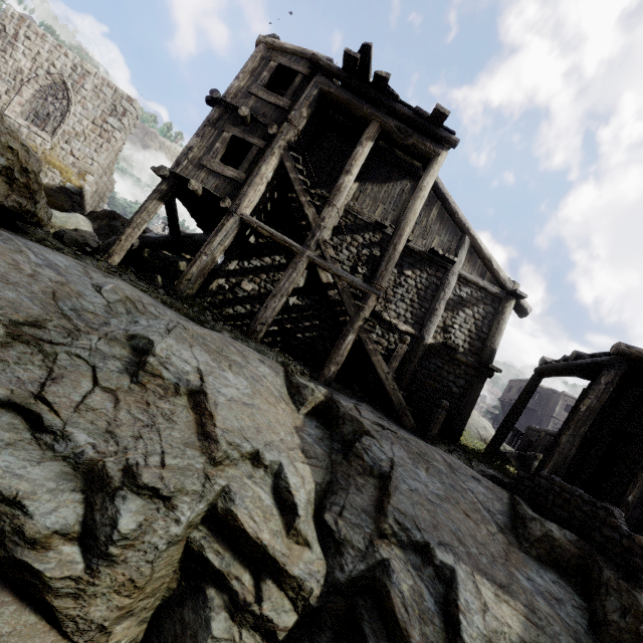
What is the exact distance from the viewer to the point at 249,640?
4227mm

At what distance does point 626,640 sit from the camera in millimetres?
4363

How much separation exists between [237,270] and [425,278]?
6894 millimetres

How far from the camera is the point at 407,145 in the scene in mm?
10141

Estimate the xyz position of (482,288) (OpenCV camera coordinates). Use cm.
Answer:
(605, -123, 1207)

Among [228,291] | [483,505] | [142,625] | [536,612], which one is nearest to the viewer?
[142,625]

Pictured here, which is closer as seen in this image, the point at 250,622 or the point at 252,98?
the point at 250,622

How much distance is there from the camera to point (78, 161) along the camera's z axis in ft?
56.0

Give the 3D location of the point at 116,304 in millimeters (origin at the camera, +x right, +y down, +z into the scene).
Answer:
(-3547, -286, 5551)

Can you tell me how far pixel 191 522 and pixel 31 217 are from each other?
5943 mm

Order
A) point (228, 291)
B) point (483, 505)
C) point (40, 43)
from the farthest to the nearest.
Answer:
1. point (40, 43)
2. point (228, 291)
3. point (483, 505)

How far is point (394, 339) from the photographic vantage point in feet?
38.1

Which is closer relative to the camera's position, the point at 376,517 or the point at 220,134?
the point at 376,517

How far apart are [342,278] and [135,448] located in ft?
22.1

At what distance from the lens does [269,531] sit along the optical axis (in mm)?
4602

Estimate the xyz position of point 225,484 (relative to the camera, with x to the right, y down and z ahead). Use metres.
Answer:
(-1.36, 2.31, 4.55)

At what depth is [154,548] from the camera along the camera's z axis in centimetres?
393

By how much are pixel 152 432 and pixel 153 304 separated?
285 cm

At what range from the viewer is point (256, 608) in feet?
14.2

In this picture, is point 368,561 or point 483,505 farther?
point 483,505

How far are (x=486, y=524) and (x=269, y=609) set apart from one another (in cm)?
399

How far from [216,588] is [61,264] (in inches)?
222

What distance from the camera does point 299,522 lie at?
191 inches
